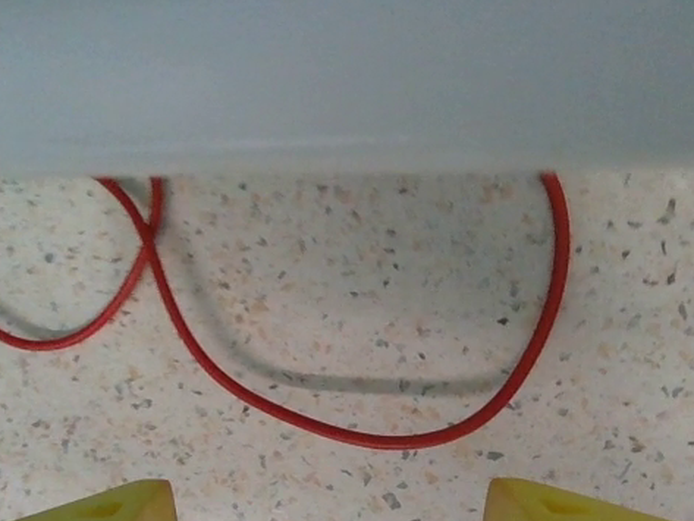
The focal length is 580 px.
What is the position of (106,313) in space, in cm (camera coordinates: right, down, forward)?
(-6.8, 1.5, 15.8)

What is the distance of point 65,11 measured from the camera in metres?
0.160

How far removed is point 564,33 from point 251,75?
0.075 metres

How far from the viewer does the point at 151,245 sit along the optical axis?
0.153 m

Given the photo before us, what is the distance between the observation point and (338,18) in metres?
0.143

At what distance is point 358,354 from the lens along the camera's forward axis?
144mm

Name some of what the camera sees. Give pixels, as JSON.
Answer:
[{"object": "single loose red cable", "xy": [363, 441]}]

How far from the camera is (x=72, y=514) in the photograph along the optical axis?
0.074 meters

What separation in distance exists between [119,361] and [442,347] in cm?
9.2

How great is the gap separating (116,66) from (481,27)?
3.88 inches

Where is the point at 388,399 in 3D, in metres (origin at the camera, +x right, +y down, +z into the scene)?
(0.010, 0.035, 0.142)

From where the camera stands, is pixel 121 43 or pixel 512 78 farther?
pixel 121 43

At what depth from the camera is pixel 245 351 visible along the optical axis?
0.498 ft

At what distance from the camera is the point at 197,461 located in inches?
6.11

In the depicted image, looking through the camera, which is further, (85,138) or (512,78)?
(85,138)

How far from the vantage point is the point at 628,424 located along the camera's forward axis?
5.02 inches
